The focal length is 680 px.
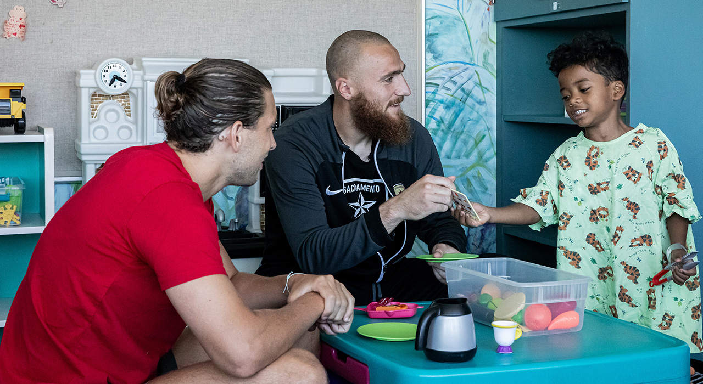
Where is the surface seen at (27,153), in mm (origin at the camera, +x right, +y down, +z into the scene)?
(-1271, -150, 2684)

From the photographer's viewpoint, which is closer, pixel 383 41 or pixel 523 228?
pixel 383 41

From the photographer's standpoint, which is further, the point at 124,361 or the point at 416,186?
the point at 416,186

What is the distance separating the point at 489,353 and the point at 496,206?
84.6 inches

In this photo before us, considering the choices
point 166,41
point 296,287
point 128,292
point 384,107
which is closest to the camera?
point 128,292

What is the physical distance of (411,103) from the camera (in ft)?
10.9

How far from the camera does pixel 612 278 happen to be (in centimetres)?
235

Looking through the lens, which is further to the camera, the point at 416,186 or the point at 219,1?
the point at 219,1

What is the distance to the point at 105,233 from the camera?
1.30m

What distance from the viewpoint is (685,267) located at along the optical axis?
207 centimetres

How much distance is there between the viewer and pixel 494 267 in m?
1.84

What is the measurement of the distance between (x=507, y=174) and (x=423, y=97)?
1.91 feet

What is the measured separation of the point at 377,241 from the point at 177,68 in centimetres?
122

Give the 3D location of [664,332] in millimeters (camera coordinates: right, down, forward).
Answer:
(1035, 464, 2262)

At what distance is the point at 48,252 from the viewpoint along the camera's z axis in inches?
53.6

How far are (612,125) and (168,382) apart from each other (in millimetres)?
1711

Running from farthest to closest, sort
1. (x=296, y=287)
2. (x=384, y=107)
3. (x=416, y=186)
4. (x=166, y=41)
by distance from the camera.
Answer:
(x=166, y=41) → (x=384, y=107) → (x=416, y=186) → (x=296, y=287)

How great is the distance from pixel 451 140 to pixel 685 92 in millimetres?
1126

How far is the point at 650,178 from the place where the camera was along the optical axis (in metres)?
2.24

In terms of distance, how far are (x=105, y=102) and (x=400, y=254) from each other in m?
1.30

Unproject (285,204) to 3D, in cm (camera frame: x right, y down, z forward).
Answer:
(-22, 4, 222)

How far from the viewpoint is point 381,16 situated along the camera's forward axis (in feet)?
10.6

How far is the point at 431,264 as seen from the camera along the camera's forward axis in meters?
2.20
